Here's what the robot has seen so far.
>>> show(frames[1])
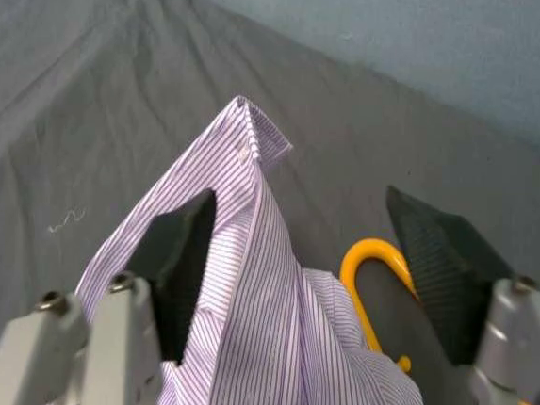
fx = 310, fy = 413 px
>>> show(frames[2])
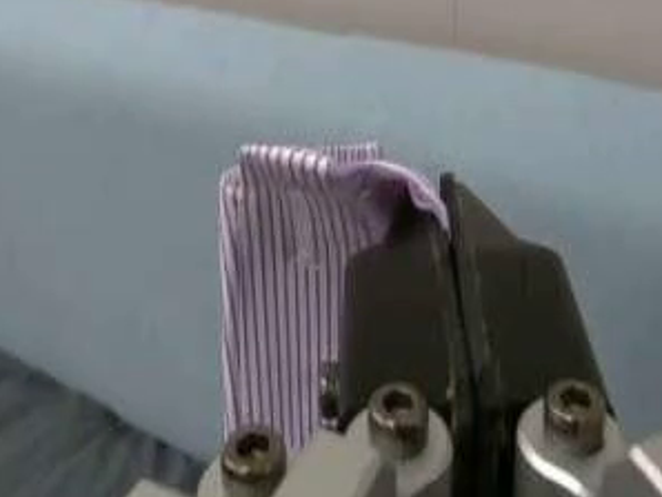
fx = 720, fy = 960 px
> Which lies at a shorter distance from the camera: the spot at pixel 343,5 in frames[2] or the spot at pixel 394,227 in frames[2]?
The spot at pixel 394,227 in frames[2] is in front.
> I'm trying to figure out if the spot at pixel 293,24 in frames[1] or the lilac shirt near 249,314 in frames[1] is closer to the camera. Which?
That would be the lilac shirt near 249,314 in frames[1].
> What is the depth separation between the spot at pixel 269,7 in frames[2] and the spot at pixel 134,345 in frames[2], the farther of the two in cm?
Something like 13 centimeters.
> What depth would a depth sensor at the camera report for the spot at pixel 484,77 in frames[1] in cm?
Around 32 centimeters.
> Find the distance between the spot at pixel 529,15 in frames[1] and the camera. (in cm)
That's 27 centimeters.
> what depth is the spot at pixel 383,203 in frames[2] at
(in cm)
About 13 centimeters from the camera.
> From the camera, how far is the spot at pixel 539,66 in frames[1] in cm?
29 centimeters from the camera.
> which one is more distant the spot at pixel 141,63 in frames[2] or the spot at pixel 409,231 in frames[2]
Probably the spot at pixel 141,63 in frames[2].
